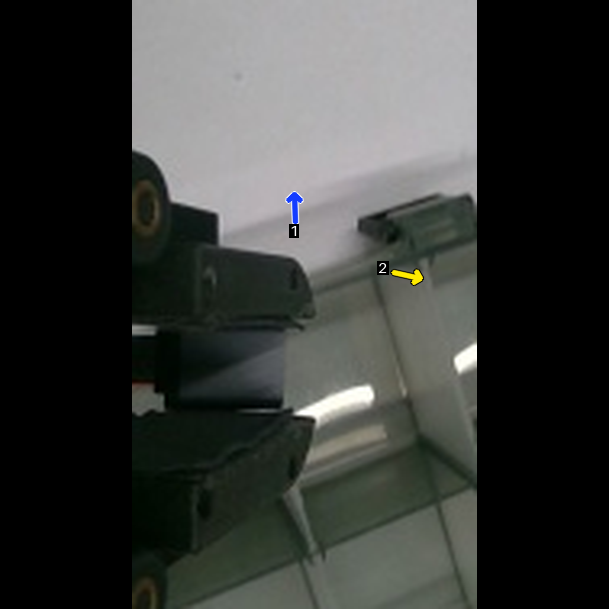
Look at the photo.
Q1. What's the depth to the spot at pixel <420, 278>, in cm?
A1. 17.7

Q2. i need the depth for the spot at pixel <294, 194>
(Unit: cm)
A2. 20.7

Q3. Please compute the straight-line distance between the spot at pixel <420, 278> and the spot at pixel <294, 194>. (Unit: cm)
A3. 5.1

